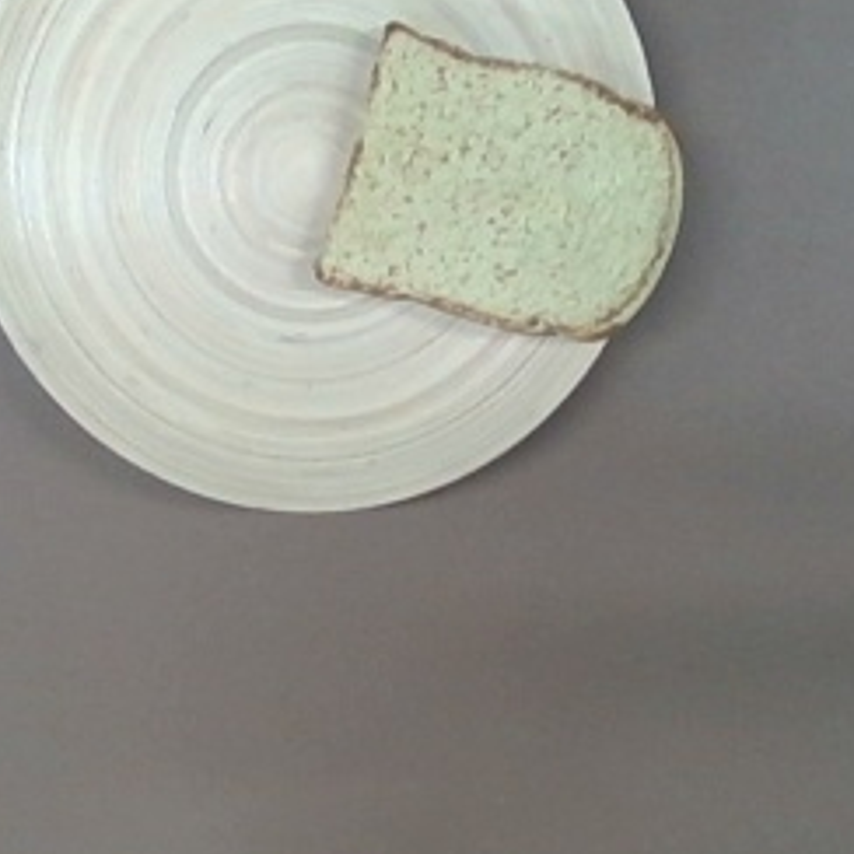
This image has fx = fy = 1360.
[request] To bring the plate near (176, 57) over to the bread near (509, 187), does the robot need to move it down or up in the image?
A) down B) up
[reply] A
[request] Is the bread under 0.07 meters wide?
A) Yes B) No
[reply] B
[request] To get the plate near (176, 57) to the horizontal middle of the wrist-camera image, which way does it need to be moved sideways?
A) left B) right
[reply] B
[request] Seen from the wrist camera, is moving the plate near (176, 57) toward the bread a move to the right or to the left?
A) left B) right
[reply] B
